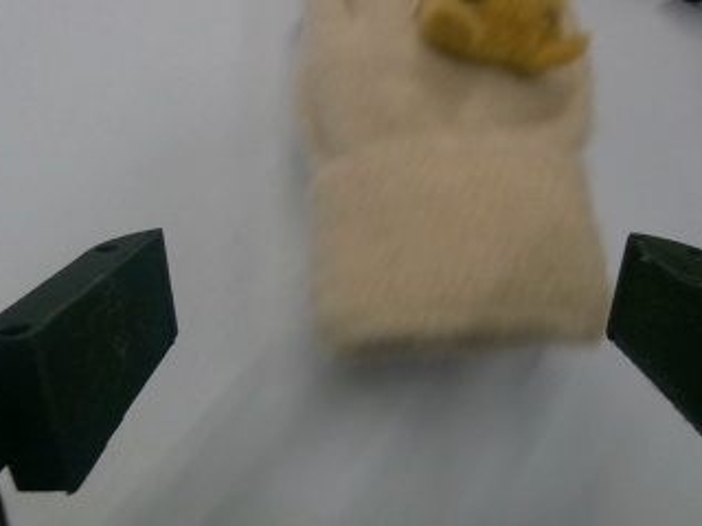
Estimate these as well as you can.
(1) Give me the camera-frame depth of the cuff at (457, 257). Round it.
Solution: 0.12 m
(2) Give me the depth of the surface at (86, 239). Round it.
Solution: 0.16 m
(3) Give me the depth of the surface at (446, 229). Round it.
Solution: 0.12 m
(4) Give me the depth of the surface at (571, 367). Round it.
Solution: 0.15 m
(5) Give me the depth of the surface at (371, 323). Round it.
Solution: 0.12 m
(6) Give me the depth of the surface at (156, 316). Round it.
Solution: 0.08 m
